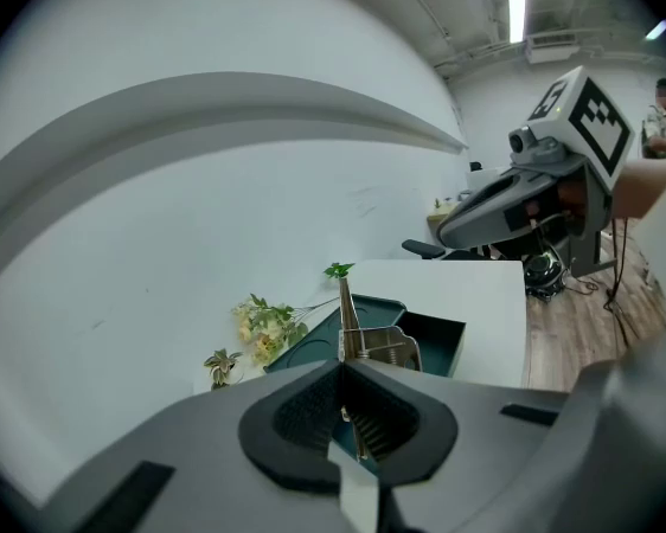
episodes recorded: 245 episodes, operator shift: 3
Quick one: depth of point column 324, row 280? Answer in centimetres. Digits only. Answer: 67.8
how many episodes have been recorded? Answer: 245 episodes
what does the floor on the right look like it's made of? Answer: wood planks
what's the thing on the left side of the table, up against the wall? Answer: it's a bunch of pale yellow and white flowers with green leaves.
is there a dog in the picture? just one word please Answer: no
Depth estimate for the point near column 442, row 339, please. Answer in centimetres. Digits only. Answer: 26.7
